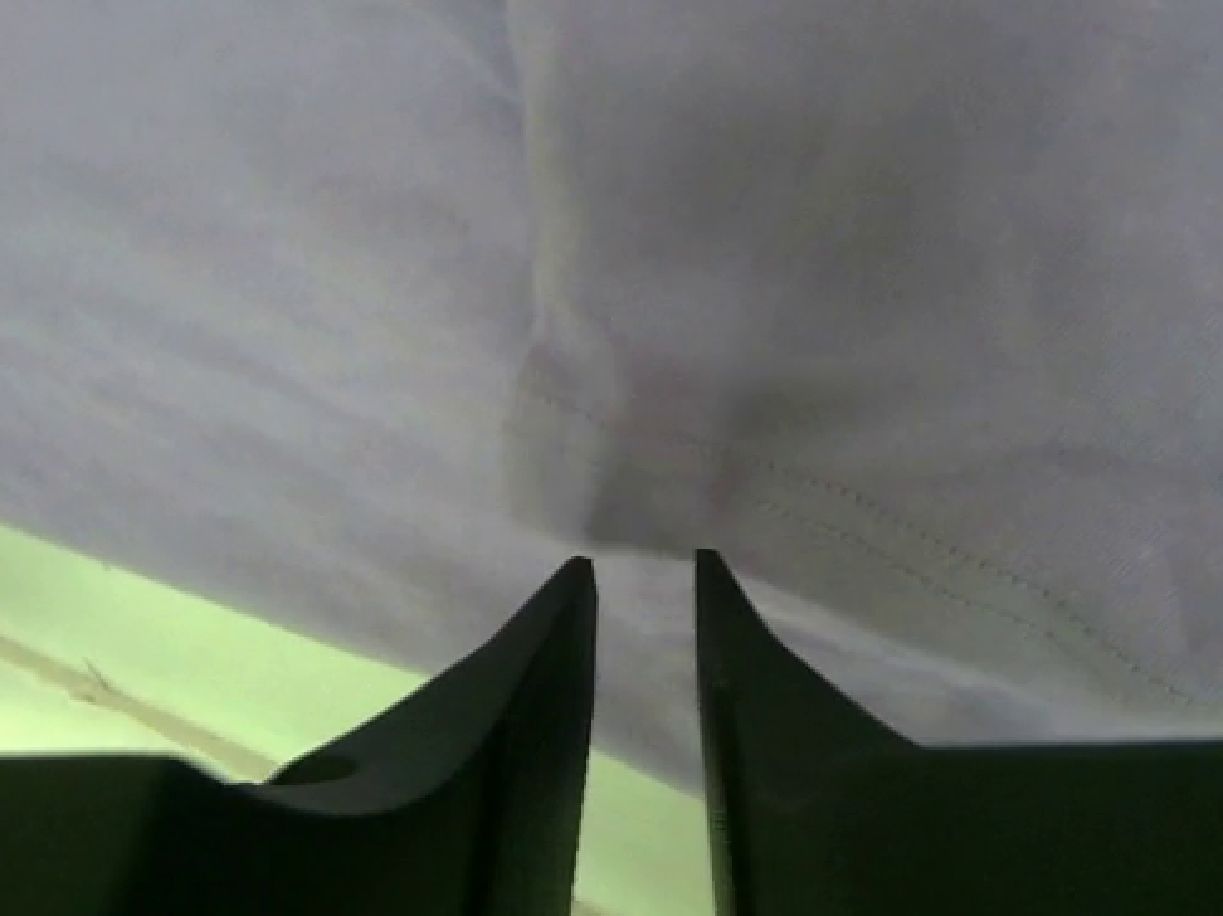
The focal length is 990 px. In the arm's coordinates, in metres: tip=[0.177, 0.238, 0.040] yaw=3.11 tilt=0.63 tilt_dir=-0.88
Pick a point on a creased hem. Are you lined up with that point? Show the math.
Creased hem: at (647, 464)
Going straight down, the gripper lands at: (695, 521)
Error right in the picture ≈ -0.007 m
Error up in the picture ≈ 0.010 m
Picture right, in the arm's axes = (cos(yaw), sin(yaw)) = (cos(3.11), sin(3.11)) = (-1.000, 0.032)
Picture up, in the arm's axes = (-sin(yaw), cos(yaw)) = (-0.032, -1.000)
Move = error right × picture right + error up × picture up = -0.007 × (-1.000, 0.032) + 0.010 × (-0.032, -1.000) = (0.007, -0.010) m
Target = tip + move = (0.177, 0.238) + (0.007, -0.010) = (0.184, 0.228) m
Length of the move = √(0.007² + (-0.010)²) = 0.012 m
Lined up (within 0.02 m)? 0.012 < 0.02, so yes
